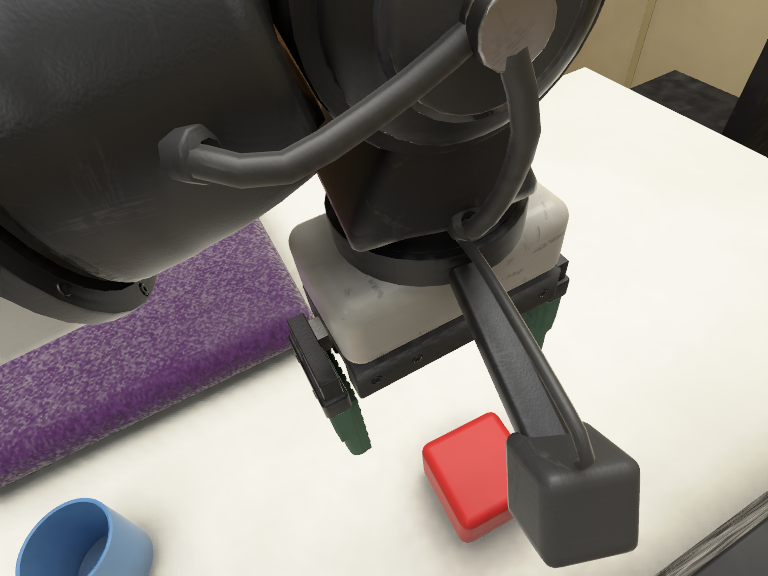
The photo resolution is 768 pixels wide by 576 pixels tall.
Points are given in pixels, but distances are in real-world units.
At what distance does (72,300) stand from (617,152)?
2.539ft

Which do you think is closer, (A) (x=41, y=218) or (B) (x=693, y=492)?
(A) (x=41, y=218)

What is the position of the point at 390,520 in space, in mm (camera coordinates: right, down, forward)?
(6, 202, 416)

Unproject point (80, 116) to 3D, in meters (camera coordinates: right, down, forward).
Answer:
(-0.050, -0.028, 0.079)

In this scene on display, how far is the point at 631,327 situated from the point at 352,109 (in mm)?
517

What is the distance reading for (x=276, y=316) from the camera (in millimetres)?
514

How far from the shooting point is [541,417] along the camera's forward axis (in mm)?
122

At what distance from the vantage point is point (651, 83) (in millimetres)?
1300

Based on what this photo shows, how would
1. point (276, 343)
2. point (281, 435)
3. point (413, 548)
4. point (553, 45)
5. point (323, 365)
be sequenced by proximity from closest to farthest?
point (553, 45) < point (323, 365) < point (413, 548) < point (281, 435) < point (276, 343)

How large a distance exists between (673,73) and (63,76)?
1.610m

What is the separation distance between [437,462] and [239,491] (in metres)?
0.193

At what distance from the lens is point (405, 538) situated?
406mm

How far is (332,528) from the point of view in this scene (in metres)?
0.417

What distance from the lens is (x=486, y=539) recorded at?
0.399 meters

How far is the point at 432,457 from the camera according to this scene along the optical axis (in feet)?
1.291

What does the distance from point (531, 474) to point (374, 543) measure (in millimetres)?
346

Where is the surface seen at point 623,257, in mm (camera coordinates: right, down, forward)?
(292, -37, 583)

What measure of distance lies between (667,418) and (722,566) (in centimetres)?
28.4

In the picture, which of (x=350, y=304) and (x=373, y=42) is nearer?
(x=373, y=42)

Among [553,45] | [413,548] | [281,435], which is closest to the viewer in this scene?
[553,45]

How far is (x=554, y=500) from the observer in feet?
0.340

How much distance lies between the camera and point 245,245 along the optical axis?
1.941 ft
